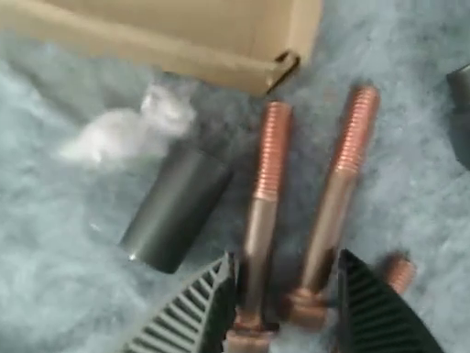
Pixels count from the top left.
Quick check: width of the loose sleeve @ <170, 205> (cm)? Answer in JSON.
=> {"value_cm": 1.8}
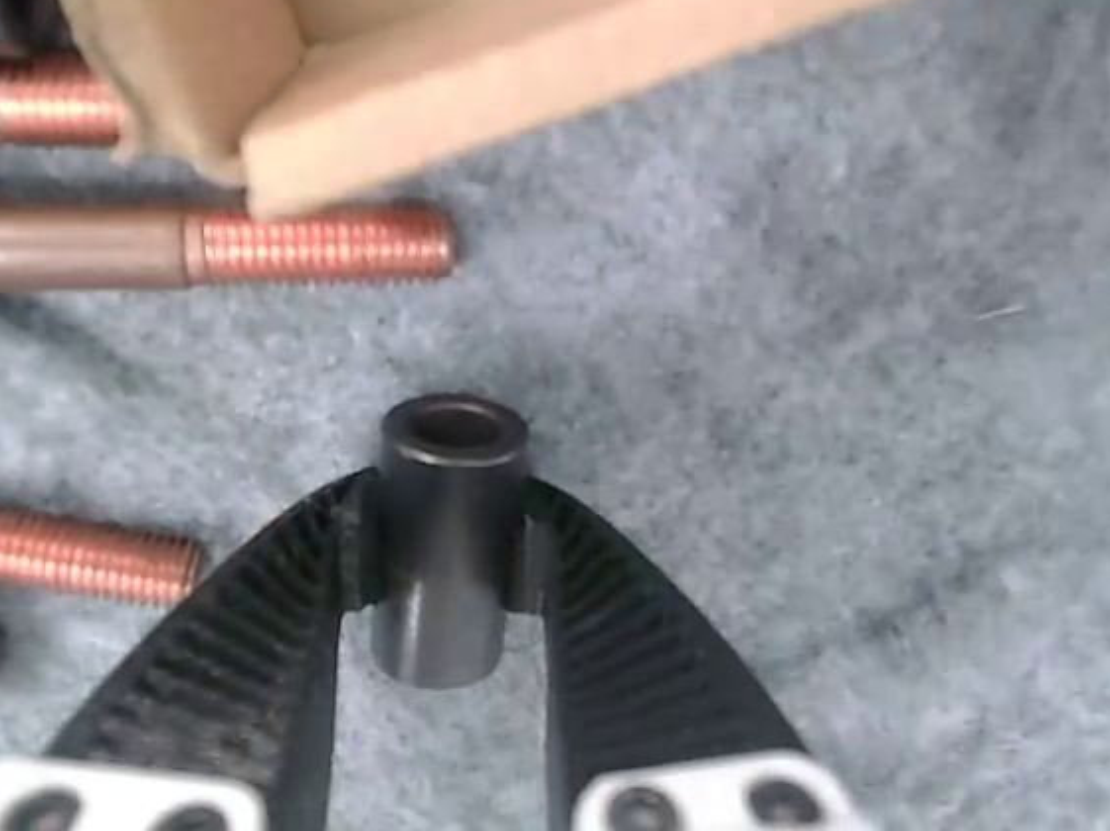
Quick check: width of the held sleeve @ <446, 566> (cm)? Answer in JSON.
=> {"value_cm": 2.1}
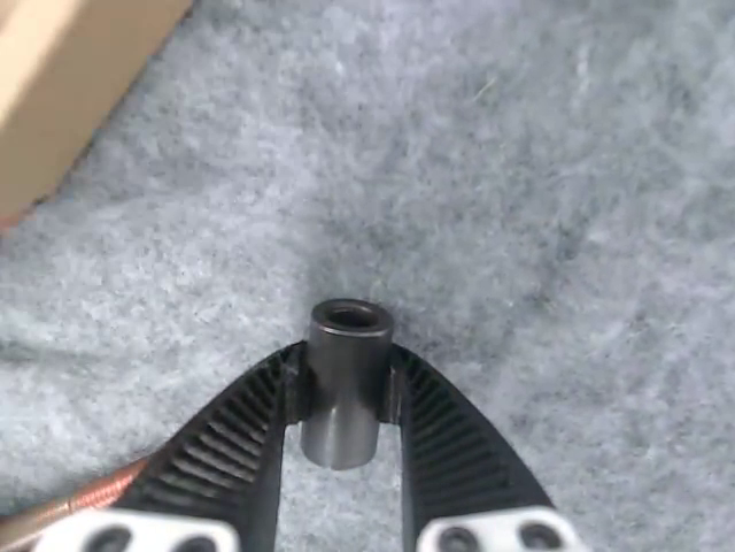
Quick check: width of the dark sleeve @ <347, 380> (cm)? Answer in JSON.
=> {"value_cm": 2.4}
